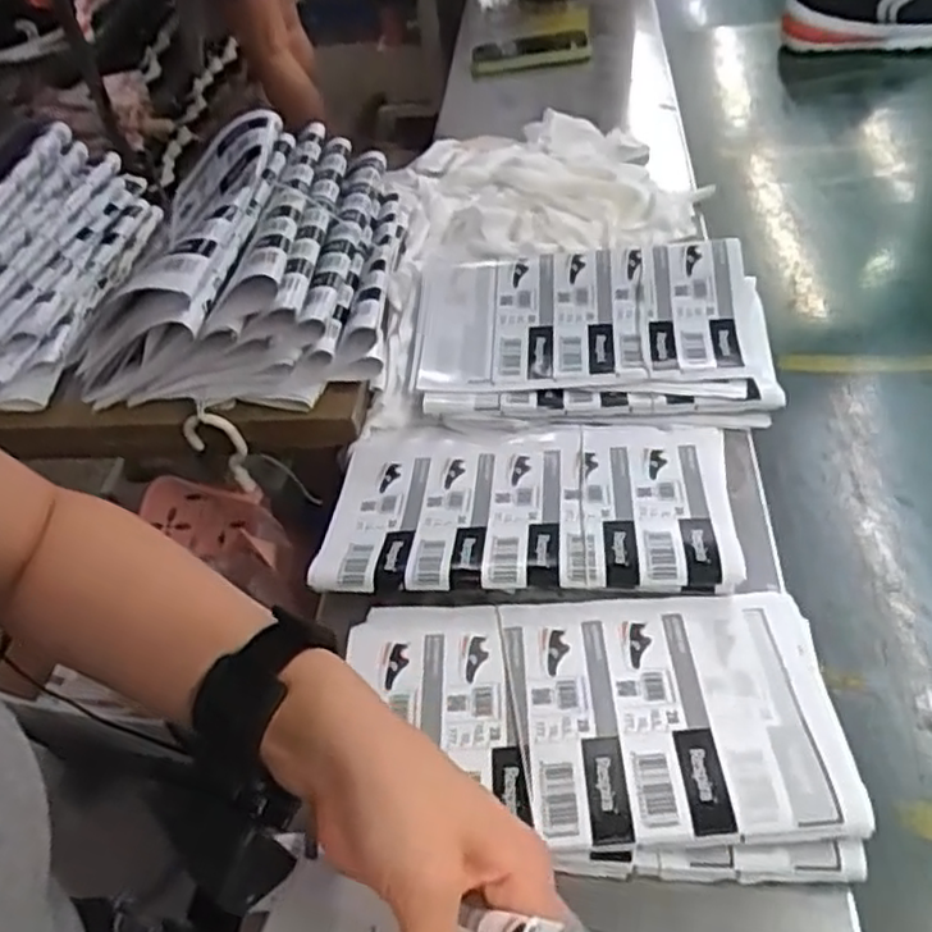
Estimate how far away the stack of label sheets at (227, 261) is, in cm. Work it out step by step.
Edges: (79, 353), (379, 353)
Physical span ≈ 23.0 cm
Span in pixels = 379 − 79 = 300 px
Focal length ≈ 860 px
Distance = focal length × physical span / span in pixels = 860 × 23.0 / 300 = 65.9 cm
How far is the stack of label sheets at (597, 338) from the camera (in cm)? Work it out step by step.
Edges: (416, 333), (767, 329)
Physical span ≈ 25.9 cm
Span in pixels = √((767 − 416)² + (333 − 329)²) = 351 px
Distance = focal length × physical span / span in pixels = 860 × 25.9 / 351 = 63.5 cm
